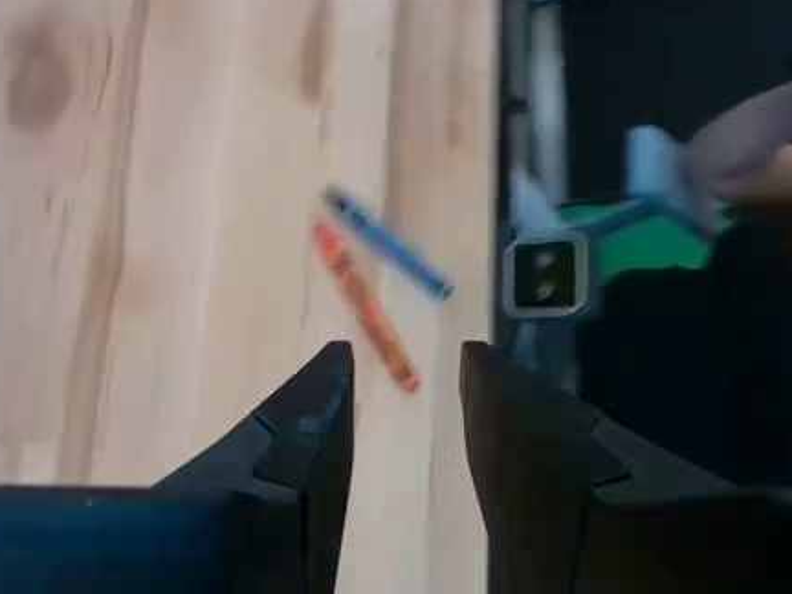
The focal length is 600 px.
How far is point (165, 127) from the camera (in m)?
0.211
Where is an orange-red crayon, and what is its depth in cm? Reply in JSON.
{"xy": [329, 242], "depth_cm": 25.8}
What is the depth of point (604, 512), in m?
0.056
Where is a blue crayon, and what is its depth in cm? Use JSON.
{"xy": [352, 215], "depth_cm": 26.8}
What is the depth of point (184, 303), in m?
0.209
